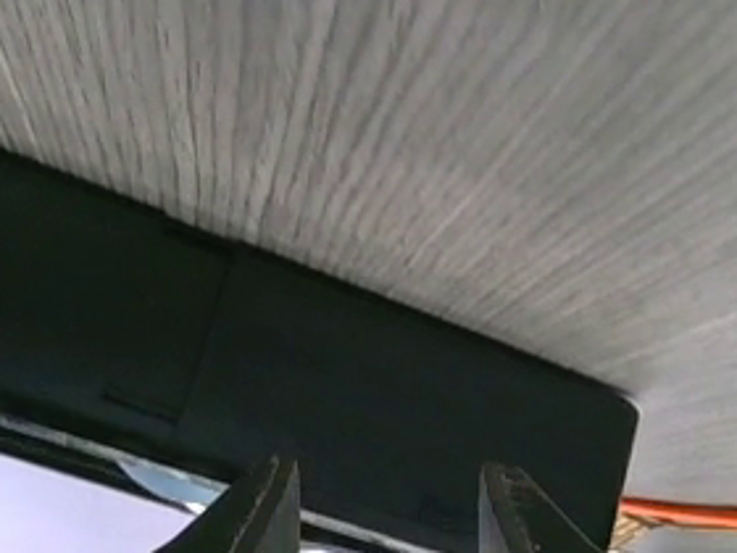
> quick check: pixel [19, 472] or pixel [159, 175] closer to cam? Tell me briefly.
Pixel [159, 175], it seems.
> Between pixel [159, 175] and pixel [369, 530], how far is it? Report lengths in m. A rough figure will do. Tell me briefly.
I get 0.09 m.
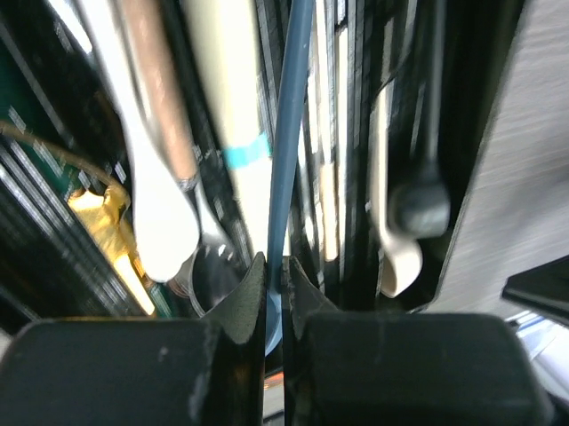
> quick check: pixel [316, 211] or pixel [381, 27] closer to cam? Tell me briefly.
Pixel [381, 27], it seems.
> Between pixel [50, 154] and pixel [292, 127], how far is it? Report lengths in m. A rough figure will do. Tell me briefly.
I get 0.11 m.
